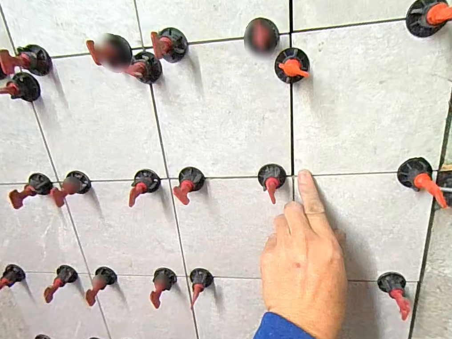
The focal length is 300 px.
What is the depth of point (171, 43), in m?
0.270
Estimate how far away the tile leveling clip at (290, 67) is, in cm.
28.9
